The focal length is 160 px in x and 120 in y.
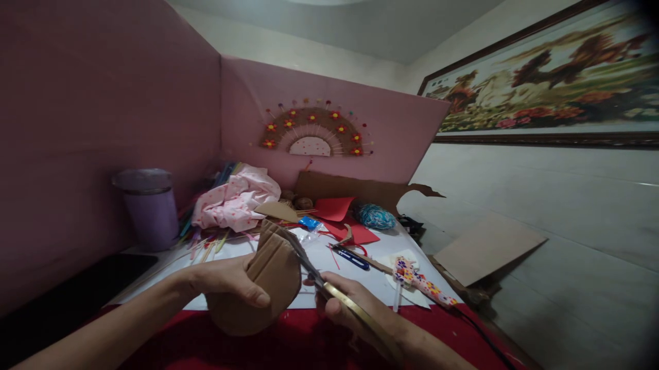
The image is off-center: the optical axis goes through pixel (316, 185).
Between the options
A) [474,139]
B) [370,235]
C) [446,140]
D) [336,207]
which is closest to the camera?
[370,235]

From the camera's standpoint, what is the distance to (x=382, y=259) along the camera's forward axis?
42.4cm

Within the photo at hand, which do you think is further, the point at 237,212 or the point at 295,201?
the point at 295,201

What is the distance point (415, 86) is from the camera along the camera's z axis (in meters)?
2.080

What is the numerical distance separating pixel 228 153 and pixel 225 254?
1.469 feet

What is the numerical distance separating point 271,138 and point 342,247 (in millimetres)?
516

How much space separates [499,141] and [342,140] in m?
1.286

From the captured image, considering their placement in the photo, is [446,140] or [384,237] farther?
[446,140]

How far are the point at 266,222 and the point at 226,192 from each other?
283mm

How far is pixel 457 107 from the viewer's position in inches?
56.62

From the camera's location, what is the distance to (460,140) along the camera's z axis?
1316 millimetres

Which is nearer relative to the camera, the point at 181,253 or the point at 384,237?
the point at 181,253

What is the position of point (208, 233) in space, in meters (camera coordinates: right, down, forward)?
(-0.274, 0.162, 0.409)

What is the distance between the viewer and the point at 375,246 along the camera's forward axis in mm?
475

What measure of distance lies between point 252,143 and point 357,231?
0.549 metres

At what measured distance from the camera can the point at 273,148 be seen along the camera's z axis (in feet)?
1.922

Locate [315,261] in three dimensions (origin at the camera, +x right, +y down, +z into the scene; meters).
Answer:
(-0.002, 0.240, 0.386)

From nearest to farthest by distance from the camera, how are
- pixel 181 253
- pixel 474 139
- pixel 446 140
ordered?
pixel 181 253 < pixel 474 139 < pixel 446 140

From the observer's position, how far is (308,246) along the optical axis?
1.425ft

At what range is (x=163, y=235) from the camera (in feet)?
1.095

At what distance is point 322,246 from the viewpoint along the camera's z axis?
1.449 ft

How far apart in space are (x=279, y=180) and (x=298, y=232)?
1.016 feet

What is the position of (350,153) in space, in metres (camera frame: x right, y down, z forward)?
(0.128, -0.164, 0.610)
